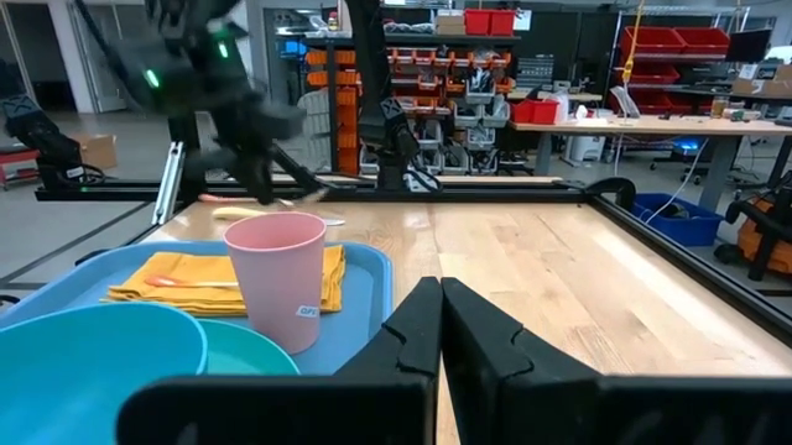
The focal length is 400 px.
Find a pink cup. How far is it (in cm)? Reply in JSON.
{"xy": [281, 267], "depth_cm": 29.3}
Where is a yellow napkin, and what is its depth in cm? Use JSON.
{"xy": [207, 302], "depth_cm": 38.3}
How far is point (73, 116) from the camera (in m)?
4.806
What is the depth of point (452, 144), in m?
2.160
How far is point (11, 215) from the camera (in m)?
2.631
